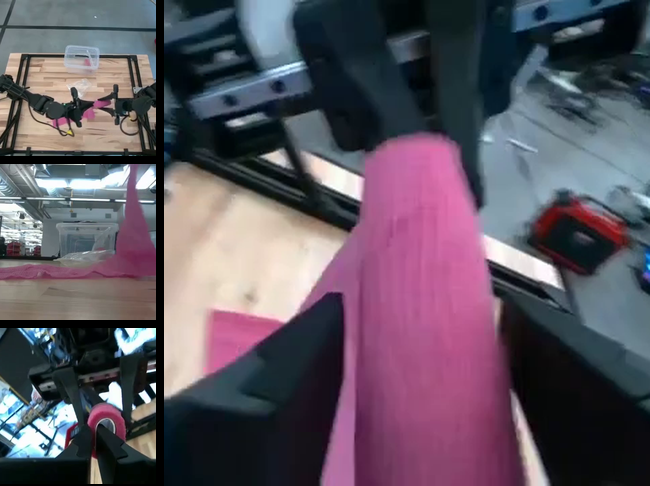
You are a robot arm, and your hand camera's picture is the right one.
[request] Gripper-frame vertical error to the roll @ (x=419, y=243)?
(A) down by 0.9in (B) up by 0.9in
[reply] (B) up by 0.9in
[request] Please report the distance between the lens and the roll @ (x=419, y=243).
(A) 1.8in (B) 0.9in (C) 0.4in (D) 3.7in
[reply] (D) 3.7in
